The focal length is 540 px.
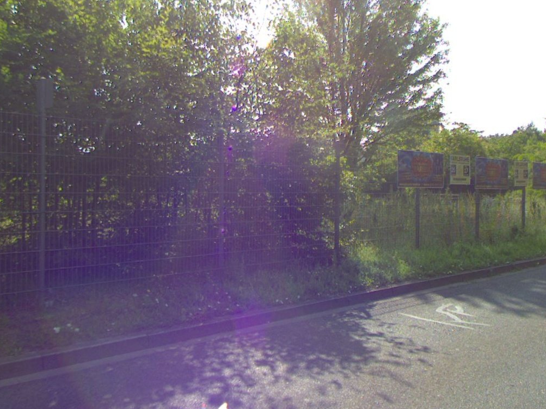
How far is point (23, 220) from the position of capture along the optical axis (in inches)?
337

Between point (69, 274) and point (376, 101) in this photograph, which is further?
point (376, 101)

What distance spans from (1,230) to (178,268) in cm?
401

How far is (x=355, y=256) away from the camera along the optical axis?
8.45 meters

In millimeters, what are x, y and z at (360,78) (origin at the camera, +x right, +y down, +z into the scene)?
(3213, -4540, 20341)

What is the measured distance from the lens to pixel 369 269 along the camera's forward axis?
817cm

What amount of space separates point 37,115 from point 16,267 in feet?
7.92

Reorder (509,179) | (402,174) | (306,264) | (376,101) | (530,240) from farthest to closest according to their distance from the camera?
(376,101) > (509,179) > (530,240) > (402,174) > (306,264)

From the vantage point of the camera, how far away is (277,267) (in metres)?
8.43

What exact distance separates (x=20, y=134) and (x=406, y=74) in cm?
1465

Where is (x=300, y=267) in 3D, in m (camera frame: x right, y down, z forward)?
(0.38, 0.87, 7.82)

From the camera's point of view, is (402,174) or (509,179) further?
(509,179)

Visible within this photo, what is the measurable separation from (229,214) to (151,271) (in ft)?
5.05

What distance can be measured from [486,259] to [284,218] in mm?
3884

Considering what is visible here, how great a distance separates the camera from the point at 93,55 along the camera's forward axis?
19.7ft

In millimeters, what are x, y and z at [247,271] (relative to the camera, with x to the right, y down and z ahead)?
(-382, 936, 7958)

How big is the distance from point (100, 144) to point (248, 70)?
9.16 ft

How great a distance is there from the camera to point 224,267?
7.73 meters

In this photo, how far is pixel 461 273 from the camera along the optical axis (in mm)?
9105

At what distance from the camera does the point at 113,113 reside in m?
6.74

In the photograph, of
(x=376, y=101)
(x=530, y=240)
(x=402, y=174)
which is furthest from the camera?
(x=376, y=101)

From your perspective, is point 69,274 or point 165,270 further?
point 165,270

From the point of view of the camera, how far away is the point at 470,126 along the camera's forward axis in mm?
52772
